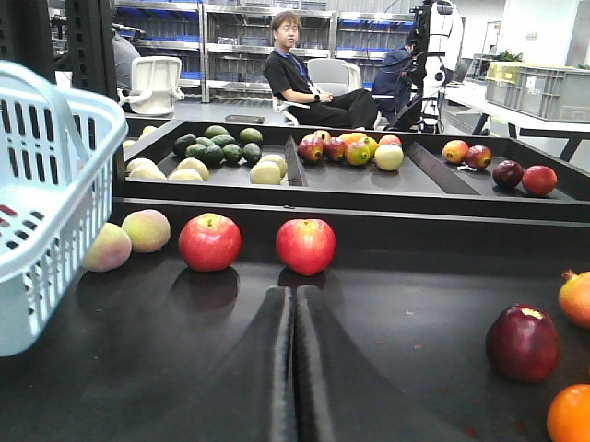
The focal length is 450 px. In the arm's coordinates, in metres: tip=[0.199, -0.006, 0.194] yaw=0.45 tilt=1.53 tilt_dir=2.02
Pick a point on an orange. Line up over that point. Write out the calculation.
Orange: at (568, 414)
Going straight down, the gripper lands: below the image
Offset right in the image: about 0.273 m
Offset up in the image: about 0.207 m
Image right, in the arm's axes = (cos(yaw), sin(yaw)) = (cos(0.45), sin(0.45)) = (0.900, 0.435)
Image up, in the arm's axes = (-sin(yaw), cos(yaw)) = (-0.435, 0.900)
Move = offset right * image right + offset up * image up = 0.273 * (0.900, 0.435) + 0.207 * (-0.435, 0.900) = (0.156, 0.305) m
Target = tip + move = (0.199, -0.006) + (0.156, 0.305) = (0.355, 0.299) m
Distance to move = sqrt(0.156^2 + 0.305^2) = 0.343 m
Lined up to begin with (within 0.02 m)? 0.343 >= 0.02, so no
